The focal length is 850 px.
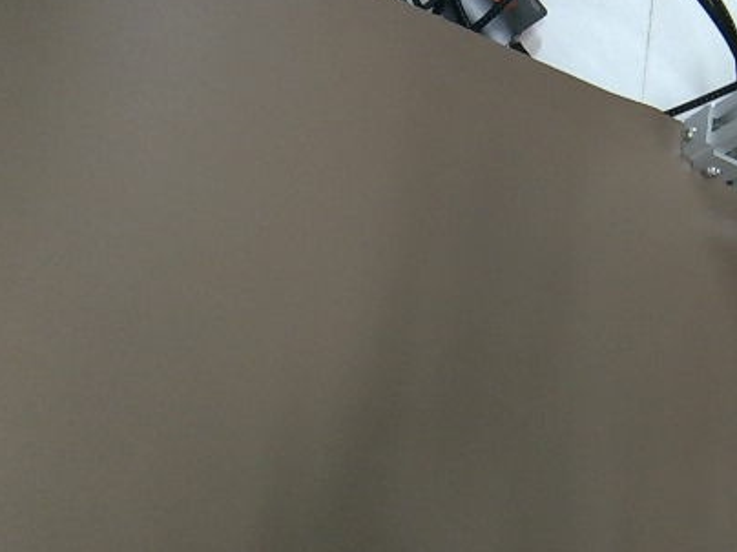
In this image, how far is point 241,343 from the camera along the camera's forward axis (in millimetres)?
365

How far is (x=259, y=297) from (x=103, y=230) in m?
0.07

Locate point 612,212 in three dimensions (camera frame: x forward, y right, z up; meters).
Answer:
(0.459, 0.134, 0.035)

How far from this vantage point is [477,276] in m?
0.42

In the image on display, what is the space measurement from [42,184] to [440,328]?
0.600 ft

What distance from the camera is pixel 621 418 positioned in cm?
41.7

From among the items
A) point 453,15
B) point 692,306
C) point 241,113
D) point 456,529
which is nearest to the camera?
point 456,529

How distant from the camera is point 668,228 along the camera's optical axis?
46.9cm

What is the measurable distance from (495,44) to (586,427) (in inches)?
8.37

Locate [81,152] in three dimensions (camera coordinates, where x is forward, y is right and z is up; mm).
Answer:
(368, -121, 52)

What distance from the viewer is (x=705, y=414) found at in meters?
0.44

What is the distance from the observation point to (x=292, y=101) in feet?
1.35

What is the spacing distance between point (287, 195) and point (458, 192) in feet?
0.29

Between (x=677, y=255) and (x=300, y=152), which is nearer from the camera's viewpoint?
(x=300, y=152)

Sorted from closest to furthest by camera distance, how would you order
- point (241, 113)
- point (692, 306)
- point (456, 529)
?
point (456, 529)
point (241, 113)
point (692, 306)

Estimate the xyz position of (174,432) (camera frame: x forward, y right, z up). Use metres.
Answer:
(0.341, -0.076, -0.062)

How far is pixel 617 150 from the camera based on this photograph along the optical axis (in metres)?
0.47

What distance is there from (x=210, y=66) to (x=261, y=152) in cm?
4.7

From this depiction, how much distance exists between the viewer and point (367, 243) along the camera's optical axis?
15.81 inches

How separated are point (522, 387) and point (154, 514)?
17.6 cm

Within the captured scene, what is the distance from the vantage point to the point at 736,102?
0.45 metres

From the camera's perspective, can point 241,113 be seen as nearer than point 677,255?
Yes
